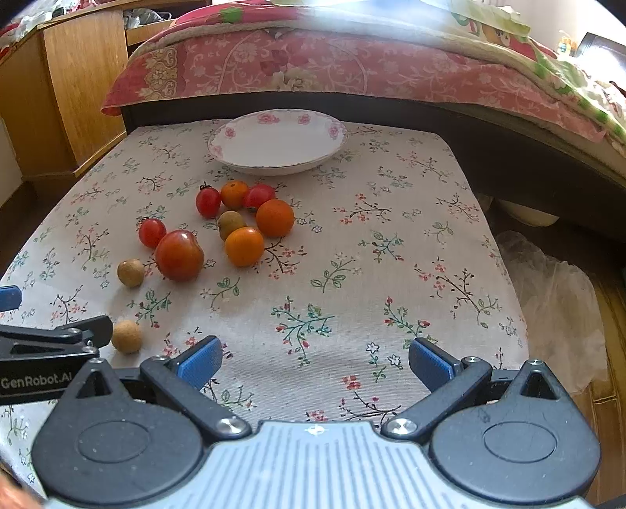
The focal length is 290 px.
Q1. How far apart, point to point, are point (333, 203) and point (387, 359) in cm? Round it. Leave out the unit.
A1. 17

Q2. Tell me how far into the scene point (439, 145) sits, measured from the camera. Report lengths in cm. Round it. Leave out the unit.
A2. 39

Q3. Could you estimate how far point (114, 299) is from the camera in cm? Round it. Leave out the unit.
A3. 22

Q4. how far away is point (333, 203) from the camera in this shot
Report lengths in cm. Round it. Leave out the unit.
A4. 30

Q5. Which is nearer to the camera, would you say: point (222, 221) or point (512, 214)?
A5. point (222, 221)

